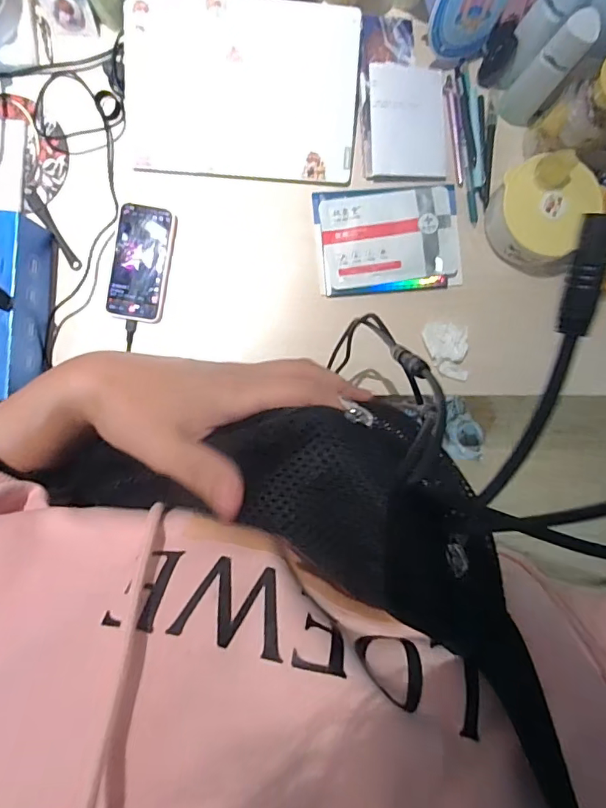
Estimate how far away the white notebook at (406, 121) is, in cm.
64.9
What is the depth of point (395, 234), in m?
0.638
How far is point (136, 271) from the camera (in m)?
0.625
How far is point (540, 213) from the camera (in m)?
0.570
